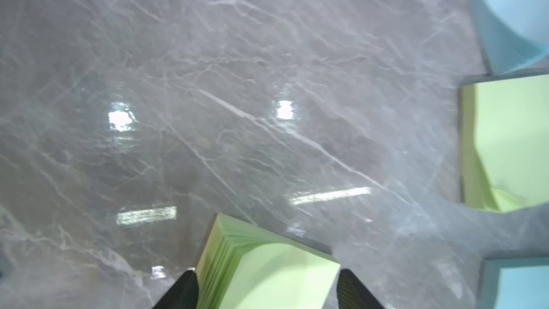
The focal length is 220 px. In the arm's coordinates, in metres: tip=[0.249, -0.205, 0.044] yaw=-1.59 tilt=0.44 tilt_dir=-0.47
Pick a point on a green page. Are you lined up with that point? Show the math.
Green page: at (523, 169)
Going straight down, the gripper lands at: (257, 245)
Gap right in the picture: about 0.171 m
Gap up in the picture: about 0.039 m
Picture right, in the arm's axes = (cos(yaw), sin(yaw)) = (cos(-1.59), sin(-1.59)) = (-0.019, -1.000)
Picture up, in the arm's axes = (-sin(yaw), cos(yaw)) = (1.000, -0.019)
Move = gap right * picture right + gap up * picture up = 0.171 * (-0.019, -1.000) + 0.039 * (1.000, -0.019) = (0.036, -0.172) m
New position = tip + move = (0.249, -0.205) + (0.036, -0.172) = (0.285, -0.377) m
Distance to move = sqrt(0.036^2 + (-0.172)^2) = 0.176 m
Lined up (within 0.02 m)? 0.176 >= 0.02, so no
